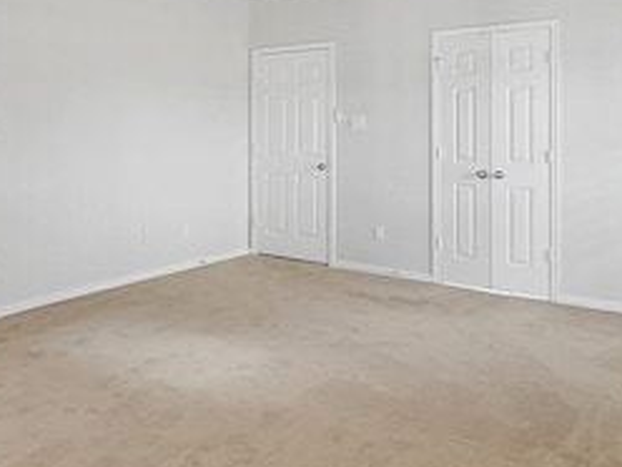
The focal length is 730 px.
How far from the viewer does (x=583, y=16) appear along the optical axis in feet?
18.5

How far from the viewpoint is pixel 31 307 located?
5.12m

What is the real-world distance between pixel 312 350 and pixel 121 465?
1.80 m

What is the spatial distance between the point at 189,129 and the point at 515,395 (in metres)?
3.74

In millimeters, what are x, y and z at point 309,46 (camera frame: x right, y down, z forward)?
(-35, -1778, 6890)

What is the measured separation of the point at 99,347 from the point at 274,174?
10.9 ft

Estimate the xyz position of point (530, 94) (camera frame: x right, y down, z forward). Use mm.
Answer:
(1614, -1093, 5918)

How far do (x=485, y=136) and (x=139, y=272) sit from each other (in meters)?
3.02

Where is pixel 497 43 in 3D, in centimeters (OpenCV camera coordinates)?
(142, -151, 599)

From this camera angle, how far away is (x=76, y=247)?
18.0 ft

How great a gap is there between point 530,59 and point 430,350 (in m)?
2.52

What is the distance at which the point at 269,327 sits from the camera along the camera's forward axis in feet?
16.5

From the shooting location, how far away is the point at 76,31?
5.27 m

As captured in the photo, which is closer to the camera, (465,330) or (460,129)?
(465,330)

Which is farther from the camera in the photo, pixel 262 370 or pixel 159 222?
pixel 159 222

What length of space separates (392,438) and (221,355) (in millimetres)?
1314

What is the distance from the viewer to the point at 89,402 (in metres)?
3.57

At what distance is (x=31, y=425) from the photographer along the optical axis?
10.7 feet

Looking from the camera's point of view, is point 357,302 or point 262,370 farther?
point 357,302

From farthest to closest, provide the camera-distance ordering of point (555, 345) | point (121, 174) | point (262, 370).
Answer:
1. point (121, 174)
2. point (555, 345)
3. point (262, 370)

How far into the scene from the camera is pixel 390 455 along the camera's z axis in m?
3.26

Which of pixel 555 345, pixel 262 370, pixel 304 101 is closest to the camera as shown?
pixel 262 370

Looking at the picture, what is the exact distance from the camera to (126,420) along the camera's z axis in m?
3.40
